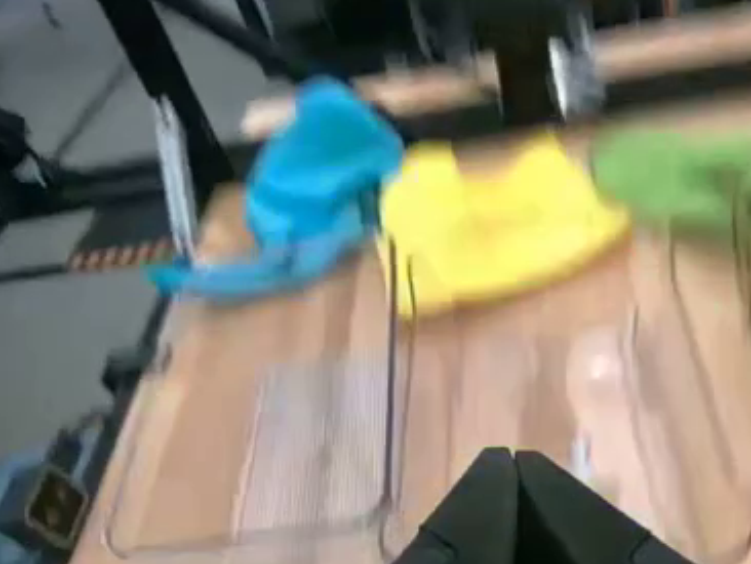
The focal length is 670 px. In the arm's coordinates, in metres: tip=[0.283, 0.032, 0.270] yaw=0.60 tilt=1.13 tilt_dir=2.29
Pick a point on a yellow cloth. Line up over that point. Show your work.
Yellow cloth: pixel (495, 232)
Where the gripper would land: below the picture
Gap right in the picture: about -0.035 m
Gap up in the picture: about 0.379 m
Picture right, in the arm's axes = (cos(yaw), sin(yaw)) = (cos(0.60), sin(0.60)) = (0.825, 0.565)
Picture up, in the arm's axes = (-sin(yaw), cos(yaw)) = (-0.565, 0.825)
Move = gap right * picture right + gap up * picture up = -0.035 * (0.825, 0.565) + 0.379 * (-0.565, 0.825) = (-0.243, 0.293) m
Goal = tip + move = (0.283, 0.032) + (-0.243, 0.293) = (0.040, 0.325) m
Distance to move = sqrt((-0.243)^2 + 0.293^2) = 0.381 m
Lined up already (within 0.02 m)? 0.381 >= 0.02, so no
